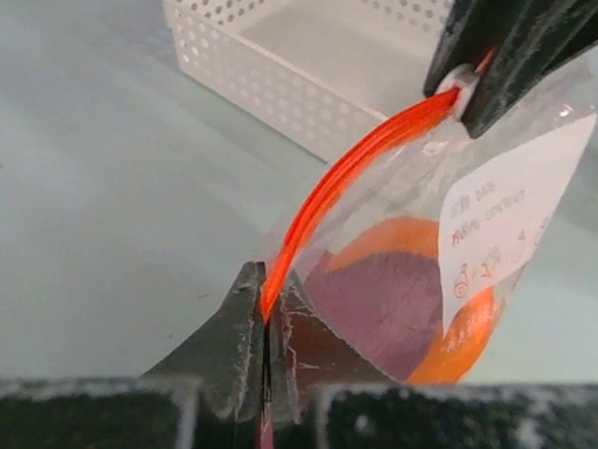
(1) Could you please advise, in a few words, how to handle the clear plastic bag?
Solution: Grip it gently to avoid tearing.
(2) Camera distance of the point at 313,81?
Solution: 16.9 inches
(3) The point at 461,4 or the point at 53,173, which one's closer?
Solution: the point at 461,4
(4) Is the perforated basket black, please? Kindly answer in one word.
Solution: No
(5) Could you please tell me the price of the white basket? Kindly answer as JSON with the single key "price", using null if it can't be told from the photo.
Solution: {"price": null}
